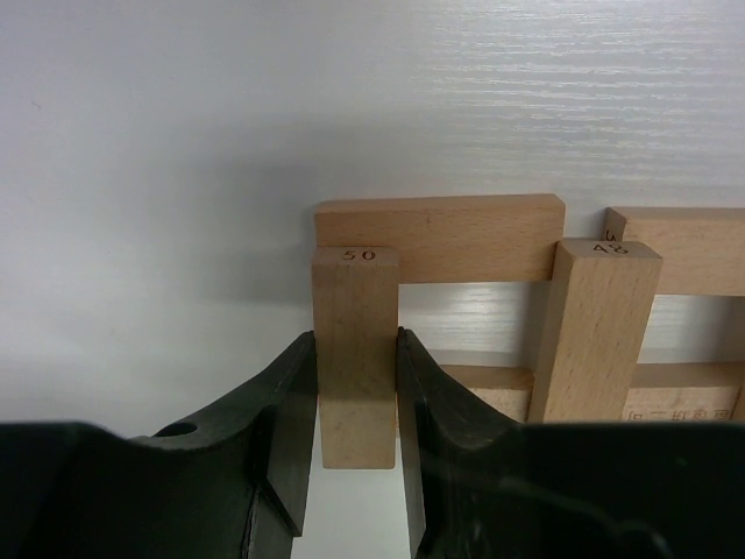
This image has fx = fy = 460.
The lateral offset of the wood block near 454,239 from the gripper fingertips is 3.0 centimetres right.
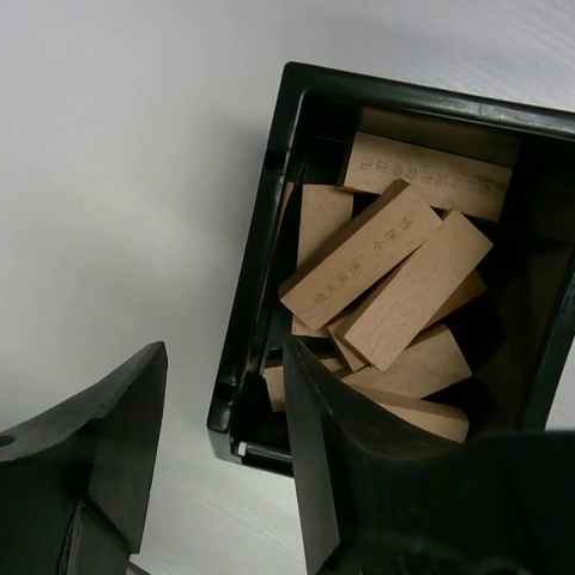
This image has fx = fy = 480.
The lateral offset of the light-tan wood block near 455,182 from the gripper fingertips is 10.0 centimetres right.
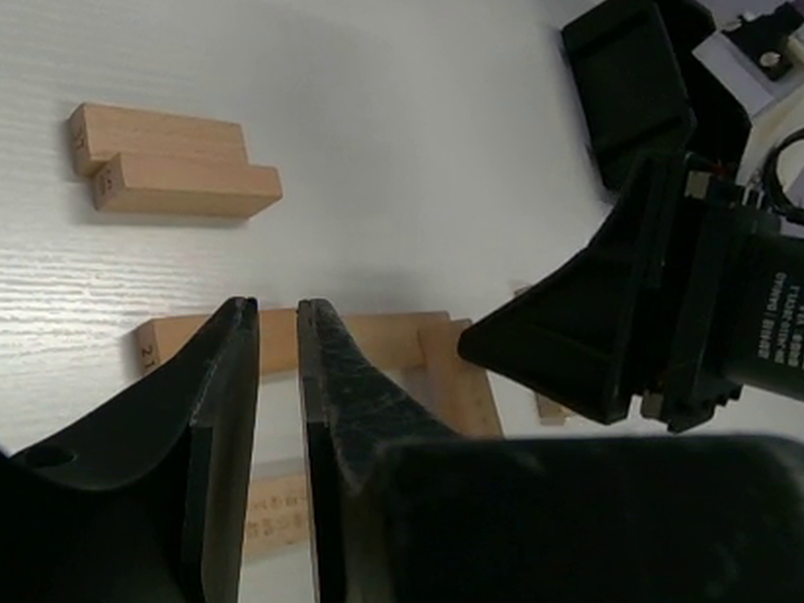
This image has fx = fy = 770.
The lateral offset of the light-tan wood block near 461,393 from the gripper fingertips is 7.8 centimetres right.
